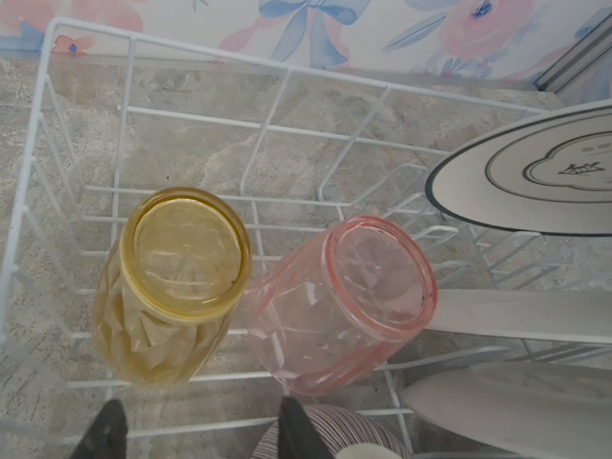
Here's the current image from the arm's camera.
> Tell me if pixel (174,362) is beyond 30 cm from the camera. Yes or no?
No
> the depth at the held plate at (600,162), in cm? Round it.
About 27 cm
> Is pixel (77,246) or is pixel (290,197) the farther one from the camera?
Pixel (290,197)
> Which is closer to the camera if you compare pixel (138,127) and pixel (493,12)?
Pixel (138,127)
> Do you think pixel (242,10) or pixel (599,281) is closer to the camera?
Pixel (242,10)
